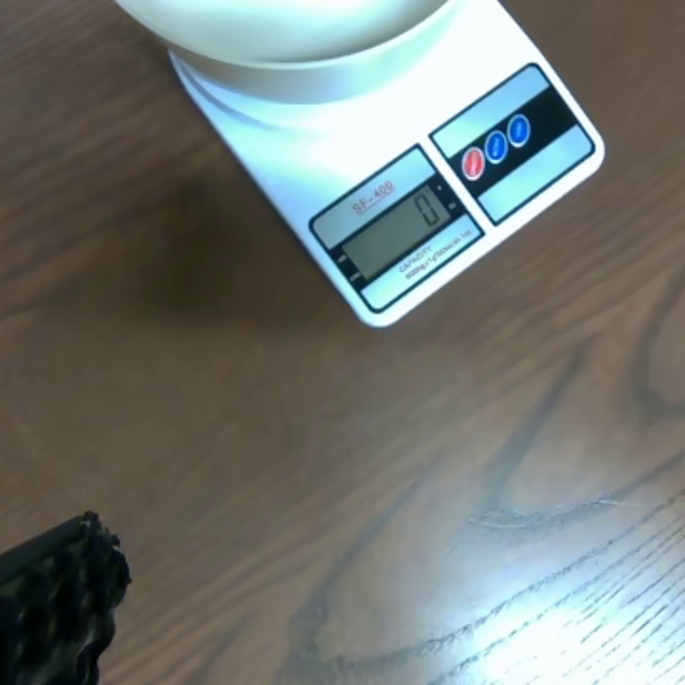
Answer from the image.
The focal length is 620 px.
How should the TCP move vertically in its camera image, up or down, to point straight at the scale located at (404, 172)? up
From the fingertips, how far forward (along the gripper axis) is the scale in cm? Round it. Digits only. 23
